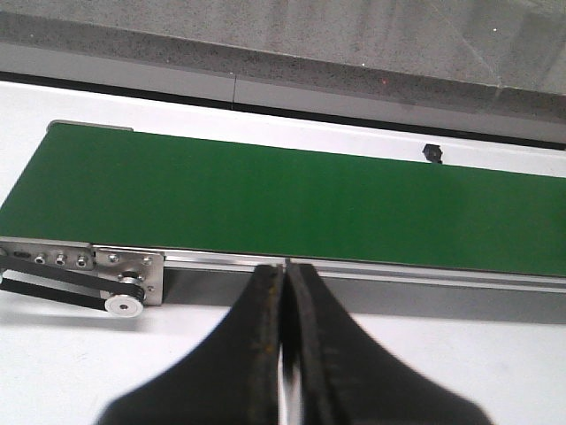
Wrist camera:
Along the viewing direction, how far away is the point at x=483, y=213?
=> Approx. 43.5 cm.
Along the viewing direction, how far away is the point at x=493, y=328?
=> Approx. 42.0 cm.
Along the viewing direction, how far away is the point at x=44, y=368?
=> Approx. 32.3 cm.
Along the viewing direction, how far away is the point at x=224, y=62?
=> Approx. 58.1 cm.
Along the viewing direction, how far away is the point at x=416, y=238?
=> Approx. 39.2 cm.
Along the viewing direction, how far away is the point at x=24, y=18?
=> Approx. 53.4 cm.
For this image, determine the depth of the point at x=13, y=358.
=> Approx. 32.4 cm.
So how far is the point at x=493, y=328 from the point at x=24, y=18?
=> Approx. 63.3 cm.
